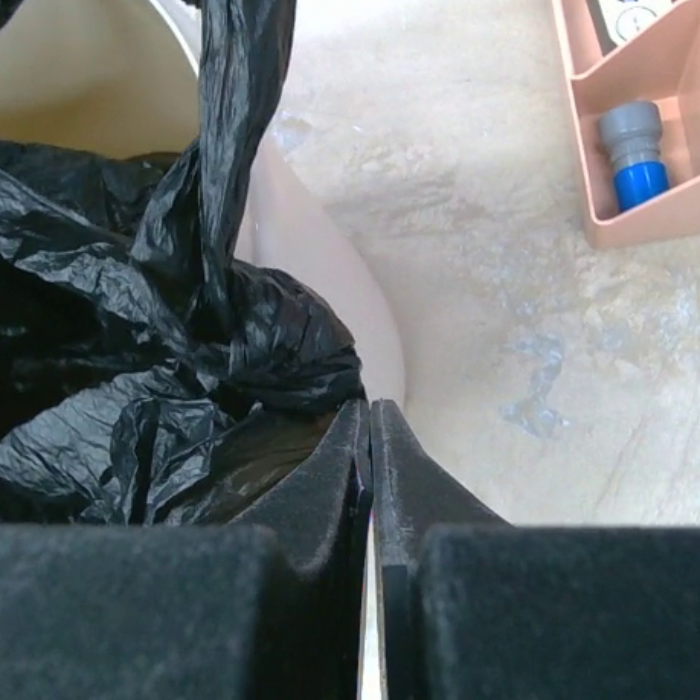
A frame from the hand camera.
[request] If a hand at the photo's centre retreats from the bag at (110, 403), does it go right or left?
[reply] right
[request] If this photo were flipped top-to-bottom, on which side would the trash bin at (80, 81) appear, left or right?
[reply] left
